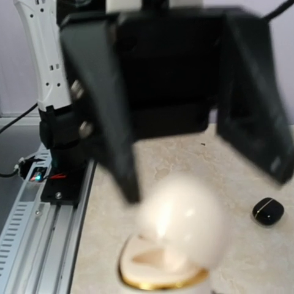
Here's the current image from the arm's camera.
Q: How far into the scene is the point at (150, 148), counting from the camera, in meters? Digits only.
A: 0.668
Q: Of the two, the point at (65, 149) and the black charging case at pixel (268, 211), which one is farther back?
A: point at (65, 149)
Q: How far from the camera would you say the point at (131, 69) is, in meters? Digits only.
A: 0.147
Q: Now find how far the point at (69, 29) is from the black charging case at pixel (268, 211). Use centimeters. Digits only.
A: 45.1
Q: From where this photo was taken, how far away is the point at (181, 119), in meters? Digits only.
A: 0.165
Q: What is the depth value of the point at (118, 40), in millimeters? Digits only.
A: 134
